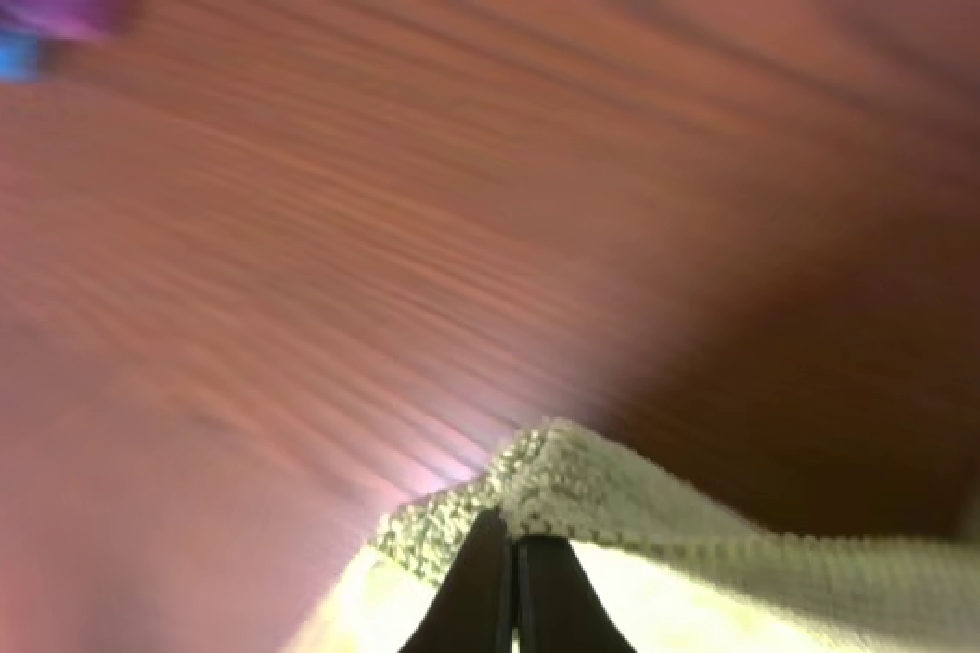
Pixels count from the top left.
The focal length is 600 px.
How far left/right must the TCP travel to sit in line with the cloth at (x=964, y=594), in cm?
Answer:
13.6 centimeters right.
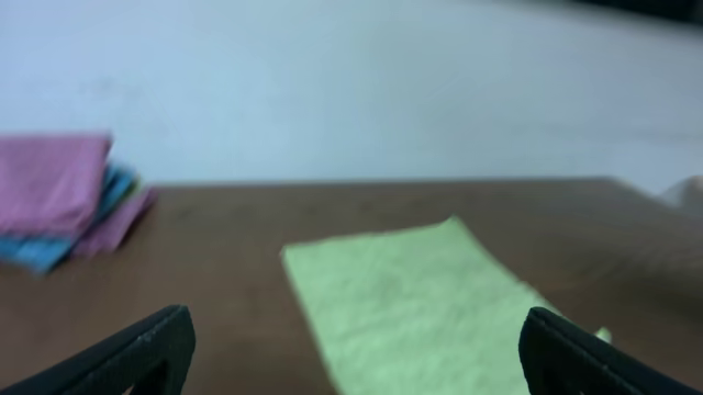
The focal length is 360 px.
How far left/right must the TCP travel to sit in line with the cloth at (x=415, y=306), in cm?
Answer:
7.4 centimeters right.
